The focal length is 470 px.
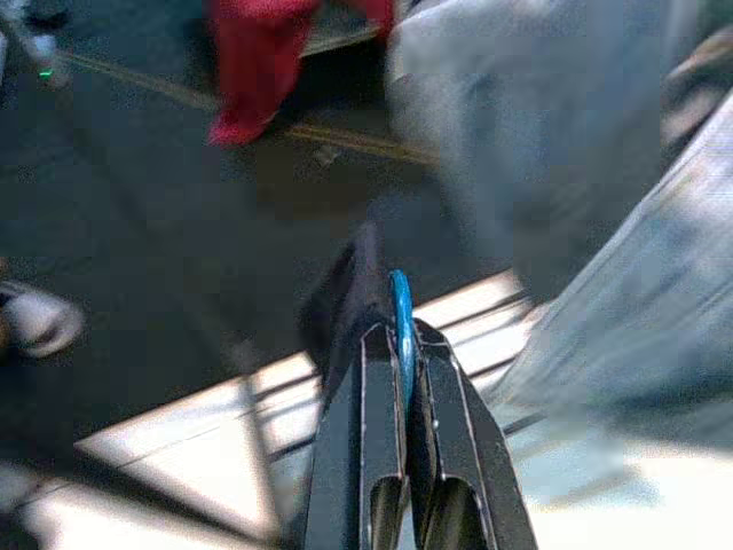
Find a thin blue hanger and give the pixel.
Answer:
(399,315)

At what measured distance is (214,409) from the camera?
0.842 m

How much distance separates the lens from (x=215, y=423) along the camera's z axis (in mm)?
827
